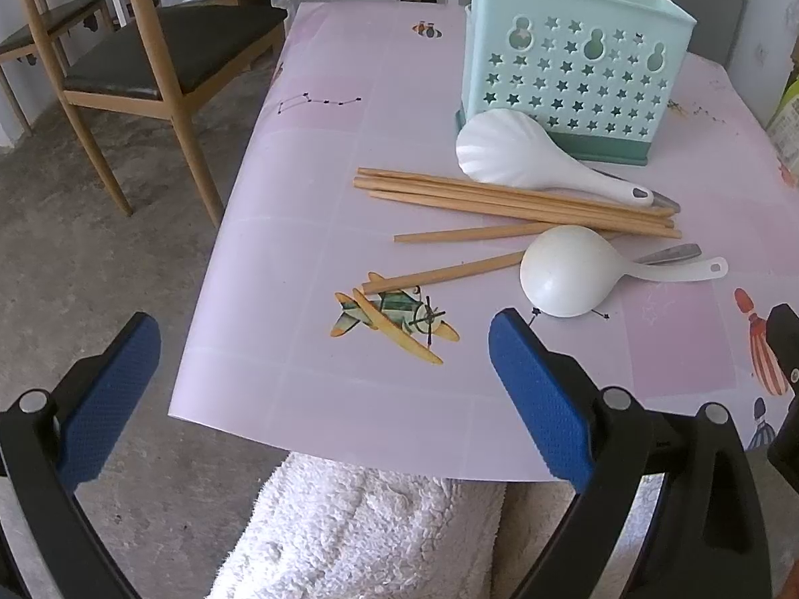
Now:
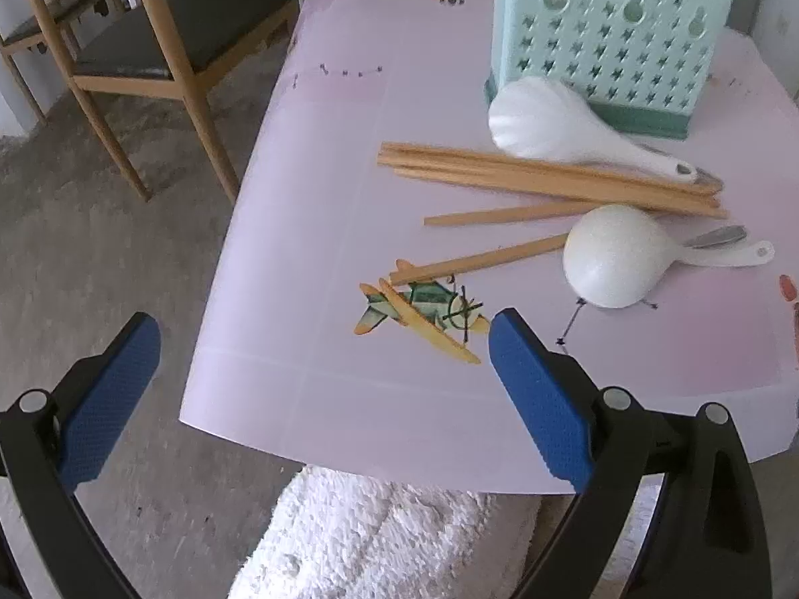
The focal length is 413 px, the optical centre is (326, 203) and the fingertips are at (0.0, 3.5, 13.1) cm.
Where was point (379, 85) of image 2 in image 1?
[358, 113]
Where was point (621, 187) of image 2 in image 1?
[577, 210]
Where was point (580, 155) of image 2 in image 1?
[540, 181]
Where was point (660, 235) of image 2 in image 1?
[612, 253]
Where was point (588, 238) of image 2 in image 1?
[543, 255]
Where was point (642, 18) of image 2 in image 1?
[602, 55]
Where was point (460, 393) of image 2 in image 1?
[425, 390]
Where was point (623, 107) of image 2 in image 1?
[583, 136]
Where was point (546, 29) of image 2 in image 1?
[511, 65]
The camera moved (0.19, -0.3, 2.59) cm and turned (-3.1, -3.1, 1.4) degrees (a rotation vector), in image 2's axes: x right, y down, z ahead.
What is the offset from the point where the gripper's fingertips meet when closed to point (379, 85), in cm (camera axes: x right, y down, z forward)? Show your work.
Same point in image 1: (358, 113)
Lens distortion: small
With the camera's turn undone = (358, 113) rotated by (3.1, 3.1, -1.4) degrees = (379, 88)
Parallax in y = 88 - 85 = 3 px, too small to triangulate
Depth by eye ≈ 31.2 cm
Right of the camera ≈ 4.2 cm
Down from the camera ≈ -9.2 cm
From the fingertips = (right, down, depth) - fingertips = (4.2, -9.2, 31.2) - (0.0, 3.5, 13.1) = (4.2, -12.7, 18.1) cm
Between the fingers? no
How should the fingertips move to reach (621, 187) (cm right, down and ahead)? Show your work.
Same point in image 1: (577, 210)
Lens distortion: too large to triangulate
Depth by eye ≈ 20.0 cm
Right of the camera ≈ 17.6 cm
Down from the camera ≈ -0.9 cm
From the fingertips = (right, down, depth) - fingertips = (17.6, -0.9, 20.0) - (0.0, 3.5, 13.1) = (17.6, -4.4, 6.9) cm
Between the fingers? no
